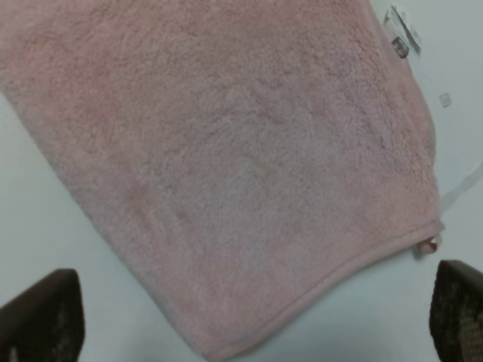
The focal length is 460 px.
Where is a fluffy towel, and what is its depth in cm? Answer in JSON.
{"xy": [242, 143], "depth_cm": 21.5}
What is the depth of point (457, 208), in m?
0.277
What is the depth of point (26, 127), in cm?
19.8
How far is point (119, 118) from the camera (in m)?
0.202
